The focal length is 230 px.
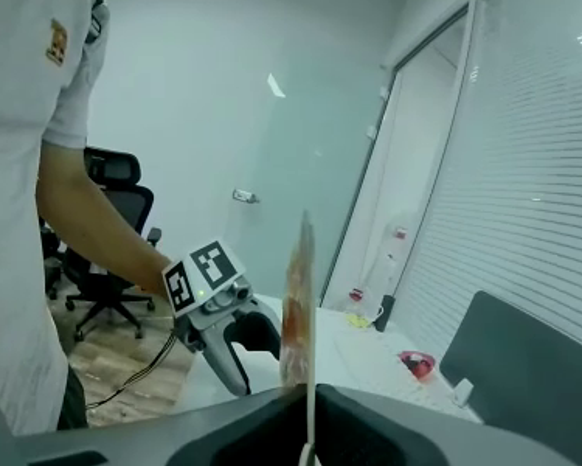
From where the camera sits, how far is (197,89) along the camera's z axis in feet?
5.81

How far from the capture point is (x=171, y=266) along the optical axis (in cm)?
28.0

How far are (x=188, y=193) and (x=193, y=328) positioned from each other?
1782 millimetres

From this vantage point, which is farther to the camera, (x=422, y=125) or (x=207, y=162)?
(x=207, y=162)

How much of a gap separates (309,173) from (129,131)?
5.207 feet

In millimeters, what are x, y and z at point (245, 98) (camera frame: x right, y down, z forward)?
(-363, -1064, 1770)

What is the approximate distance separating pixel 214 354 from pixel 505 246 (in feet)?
2.18

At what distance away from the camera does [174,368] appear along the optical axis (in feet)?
4.26

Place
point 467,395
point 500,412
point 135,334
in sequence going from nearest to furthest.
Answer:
1. point 500,412
2. point 467,395
3. point 135,334

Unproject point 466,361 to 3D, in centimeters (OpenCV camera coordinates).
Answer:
(41.0, 28.9, 40.7)

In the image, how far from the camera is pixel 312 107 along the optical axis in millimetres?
1749

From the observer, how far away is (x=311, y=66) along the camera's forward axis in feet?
5.66

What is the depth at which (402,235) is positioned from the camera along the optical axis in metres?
1.91

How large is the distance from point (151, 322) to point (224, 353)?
1951 millimetres

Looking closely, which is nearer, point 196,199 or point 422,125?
point 422,125

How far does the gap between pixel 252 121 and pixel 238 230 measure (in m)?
0.85

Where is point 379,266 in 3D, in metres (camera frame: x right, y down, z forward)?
(0.811, 0.295, 2.036)

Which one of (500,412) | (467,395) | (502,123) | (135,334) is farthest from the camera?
(135,334)

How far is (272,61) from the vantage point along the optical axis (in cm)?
173.4

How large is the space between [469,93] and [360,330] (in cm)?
97.5

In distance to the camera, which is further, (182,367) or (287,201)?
(287,201)

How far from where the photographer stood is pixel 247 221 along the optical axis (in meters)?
1.84

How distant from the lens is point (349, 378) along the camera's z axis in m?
0.42
